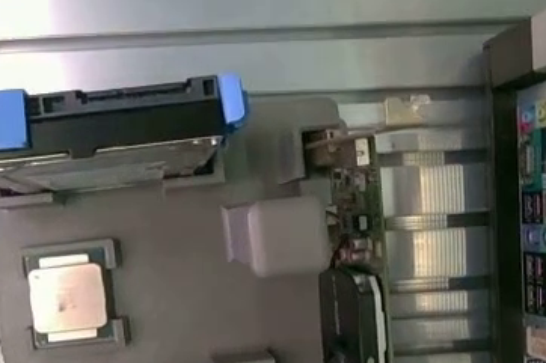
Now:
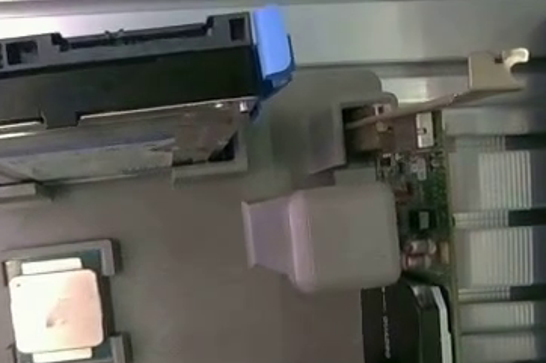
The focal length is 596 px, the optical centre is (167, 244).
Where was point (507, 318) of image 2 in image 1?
[445, 304]
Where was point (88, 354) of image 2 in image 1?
[93, 334]
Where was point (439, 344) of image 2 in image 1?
[375, 321]
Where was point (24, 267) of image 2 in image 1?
[41, 261]
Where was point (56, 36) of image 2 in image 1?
[79, 92]
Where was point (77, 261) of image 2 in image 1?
[85, 256]
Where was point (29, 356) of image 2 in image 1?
[45, 335]
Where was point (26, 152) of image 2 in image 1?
[51, 172]
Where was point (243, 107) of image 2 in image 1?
[214, 142]
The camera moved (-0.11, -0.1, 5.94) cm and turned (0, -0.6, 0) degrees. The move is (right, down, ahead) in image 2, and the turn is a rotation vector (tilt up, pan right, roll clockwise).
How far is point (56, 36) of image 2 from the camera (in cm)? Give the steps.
In image 1: (79, 92)
Lens distortion: small
Without the rotation = (79, 92) rotated by (0, 0.6, 0) degrees = (85, 92)
Parallax in y = 92 − 36 = 56 px
Pixels from centre = 92 − 244 = -152 px
Depth = (focal length × move down − pixels from centre × move ahead) ÷ parallax = (596 × (-0.1) − (-152) × 5.94) ÷ 56 = (-59.6 − (-902.88)) ÷ 56 = 843.28 ÷ 56 = 15.1 cm
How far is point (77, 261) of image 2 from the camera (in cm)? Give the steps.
In image 1: (85, 256)
Lens distortion: small
Without the rotation = (85, 256) rotated by (0, 0.6, 0) degrees = (91, 256)
Parallax in x = 91 − 77 = 14 px
Pixels from centre = 91 − 167 = -76 px
Depth = (focal length × move right − pixels from centre × move ahead) ÷ parallax = (596 × (-0.11) − (-76) × 5.94) ÷ 14 = (-65.56 − (-451.44)) ÷ 14 = 385.88 ÷ 14 = 27.6 cm
